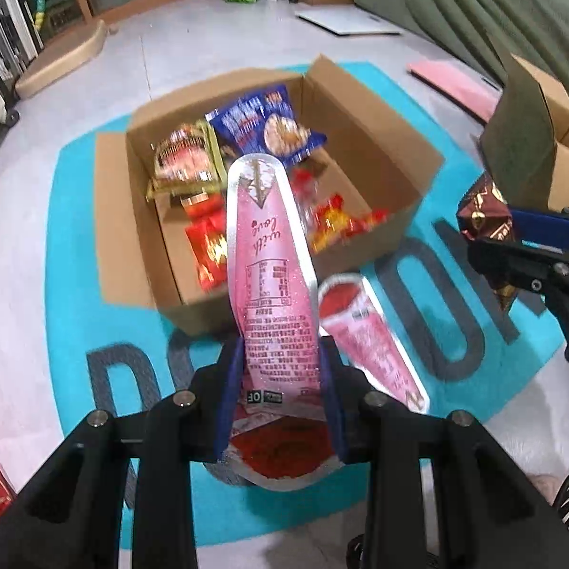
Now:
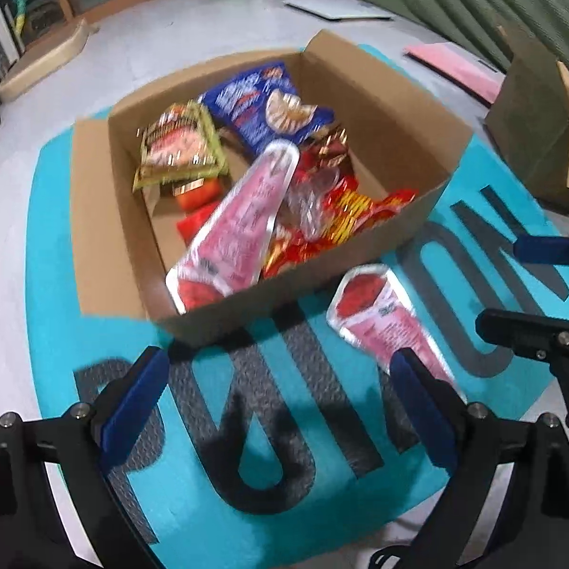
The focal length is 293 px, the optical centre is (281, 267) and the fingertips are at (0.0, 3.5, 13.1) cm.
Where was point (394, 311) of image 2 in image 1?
[366, 316]
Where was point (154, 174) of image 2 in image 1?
[165, 187]
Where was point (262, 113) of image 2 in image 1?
[261, 136]
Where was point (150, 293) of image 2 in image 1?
[158, 287]
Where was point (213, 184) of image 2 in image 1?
[216, 197]
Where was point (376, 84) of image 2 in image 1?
[364, 111]
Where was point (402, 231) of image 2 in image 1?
[378, 245]
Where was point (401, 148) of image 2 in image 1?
[381, 171]
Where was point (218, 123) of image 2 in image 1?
[223, 142]
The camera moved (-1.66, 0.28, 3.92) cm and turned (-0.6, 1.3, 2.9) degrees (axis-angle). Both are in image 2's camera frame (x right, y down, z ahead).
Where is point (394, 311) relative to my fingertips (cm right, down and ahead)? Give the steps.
In image 1: (366, 316)
Lens distortion: too large to triangulate
Depth ≈ 22.3 cm
Right of the camera ≈ 9.1 cm
Down from the camera ≈ 3.6 cm
Offset = (right, down, depth) - fingertips = (9.1, 3.6, 22.3) - (0.0, 3.5, 13.1) = (9.1, 0.1, 9.2) cm
Between the fingers? no
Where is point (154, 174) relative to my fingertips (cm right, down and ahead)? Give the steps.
In image 1: (165, 187)
Lens distortion: too large to triangulate
Depth ≈ 22.7 cm
Right of the camera ≈ -11.0 cm
Down from the camera ≈ -8.0 cm
Offset = (right, down, depth) - fingertips = (-11.0, -8.0, 22.7) - (0.0, 3.5, 13.1) = (-11.0, -11.5, 9.6) cm
Between the fingers? no
